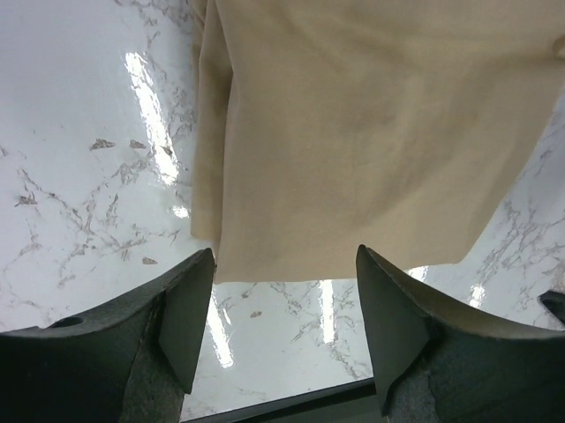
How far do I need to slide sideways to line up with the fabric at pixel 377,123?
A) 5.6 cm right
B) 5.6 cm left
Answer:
A)
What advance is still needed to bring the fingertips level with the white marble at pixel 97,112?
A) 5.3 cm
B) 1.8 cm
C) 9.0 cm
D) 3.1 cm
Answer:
C)
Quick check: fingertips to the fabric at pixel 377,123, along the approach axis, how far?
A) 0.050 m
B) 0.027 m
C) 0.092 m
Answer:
C)
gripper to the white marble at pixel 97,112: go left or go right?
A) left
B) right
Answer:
A)
